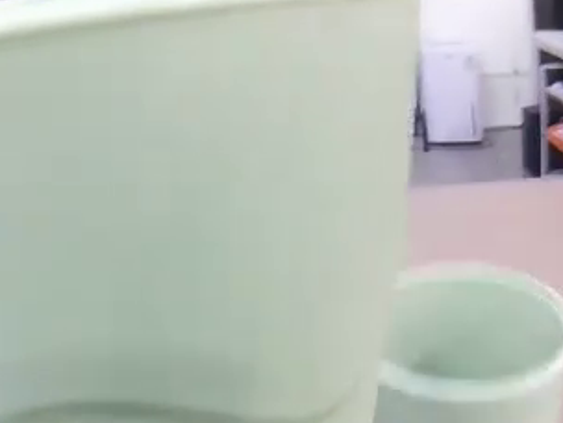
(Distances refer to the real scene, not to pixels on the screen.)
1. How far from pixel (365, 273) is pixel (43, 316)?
3.6cm
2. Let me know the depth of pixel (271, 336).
7.0cm
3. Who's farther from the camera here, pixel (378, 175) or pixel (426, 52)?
Pixel (426, 52)
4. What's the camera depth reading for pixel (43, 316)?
6.3cm
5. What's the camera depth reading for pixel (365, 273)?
7.6cm
